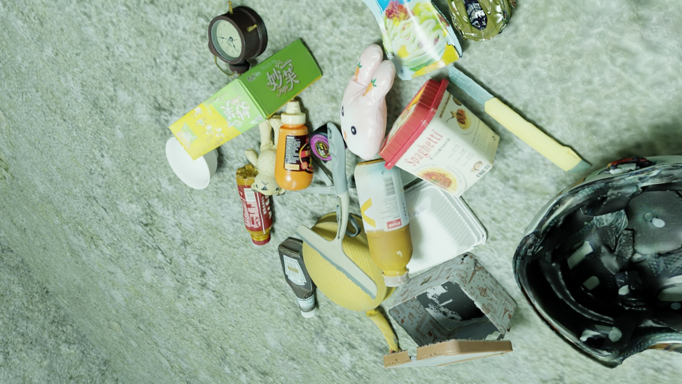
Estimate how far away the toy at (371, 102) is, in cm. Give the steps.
Opposite edges: (375, 43), (356, 155)
True size ≈ 16.1 cm
Size in pixels = √((375 − 356)² + (155 − 43)²) = 114 px
Focal length ≈ 490 px
Depth = focal length × true size ÷ size in pixels = 490 × 16.1 ÷ 114 = 69.2 cm
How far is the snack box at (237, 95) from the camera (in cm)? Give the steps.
Opposite edges: (181, 144), (314, 56)
True size ≈ 25.1 cm
Size in pixels = √((314 − 181)² + (144 − 56)²) = 159 px
Depth = focal length × true size ÷ size in pixels = 490 × 25.1 ÷ 159 = 77.4 cm
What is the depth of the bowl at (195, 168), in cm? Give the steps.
Opposite edges: (165, 153), (216, 169)
True size ≈ 10.8 cm
Size in pixels = √((216 − 165)² + (169 − 153)²) = 53 px
Depth = focal length × true size ÷ size in pixels = 490 × 10.8 ÷ 53 = 99.8 cm
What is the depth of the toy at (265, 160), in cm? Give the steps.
Opposite edges: (264, 120), (268, 195)
True size ≈ 13.4 cm
Size in pixels = √((268 − 264)² + (195 − 120)²) = 75 px
Depth = focal length × true size ÷ size in pixels = 490 × 13.4 ÷ 75 = 87.5 cm
